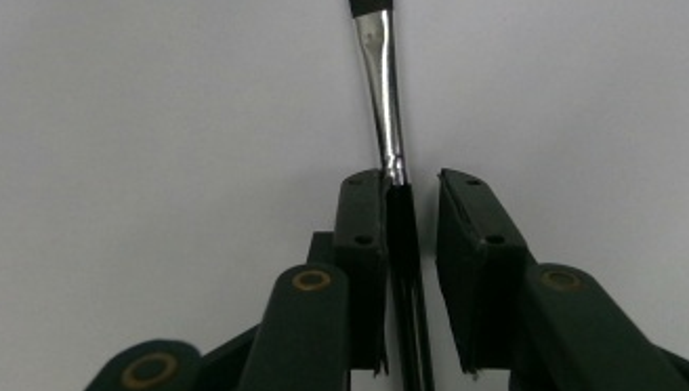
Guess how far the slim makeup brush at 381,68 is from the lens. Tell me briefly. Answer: The camera is separated from the slim makeup brush at 381,68 by 10.8 centimetres.
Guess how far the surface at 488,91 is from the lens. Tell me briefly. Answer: The camera is separated from the surface at 488,91 by 10.8 centimetres.
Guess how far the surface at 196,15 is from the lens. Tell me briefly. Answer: The camera is separated from the surface at 196,15 by 11.0 centimetres.
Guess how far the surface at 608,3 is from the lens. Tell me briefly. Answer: The camera is separated from the surface at 608,3 by 10.5 centimetres.
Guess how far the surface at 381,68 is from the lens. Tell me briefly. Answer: The camera is separated from the surface at 381,68 by 10.8 centimetres.
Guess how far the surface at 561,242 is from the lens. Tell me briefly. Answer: The camera is separated from the surface at 561,242 by 10.9 centimetres.
